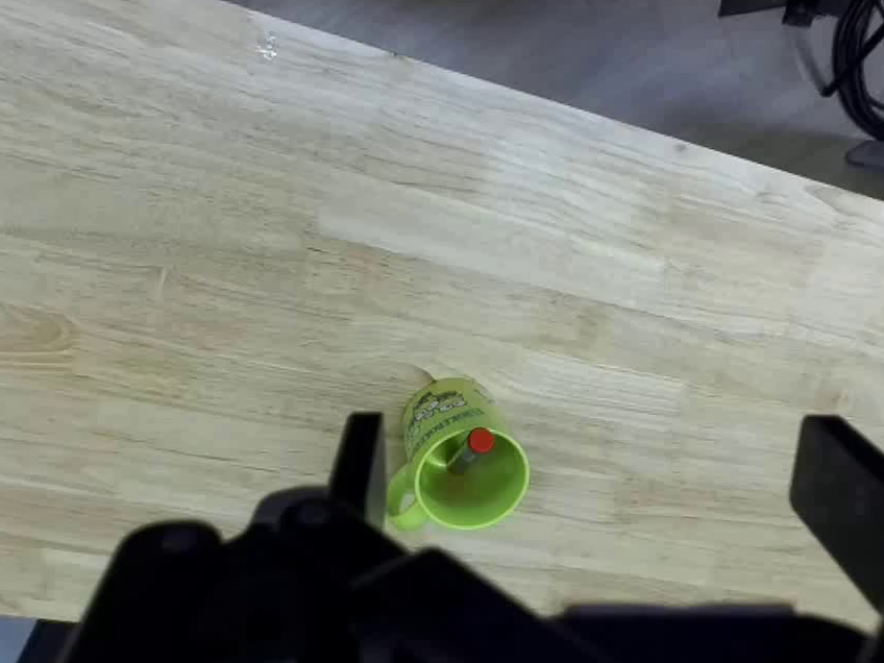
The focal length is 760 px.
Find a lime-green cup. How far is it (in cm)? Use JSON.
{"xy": [468, 497], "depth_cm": 59.5}
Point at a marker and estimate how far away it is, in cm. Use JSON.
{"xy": [476, 445], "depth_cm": 52.5}
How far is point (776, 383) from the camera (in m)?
0.685
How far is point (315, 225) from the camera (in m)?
0.570
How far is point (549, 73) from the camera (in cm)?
142.8
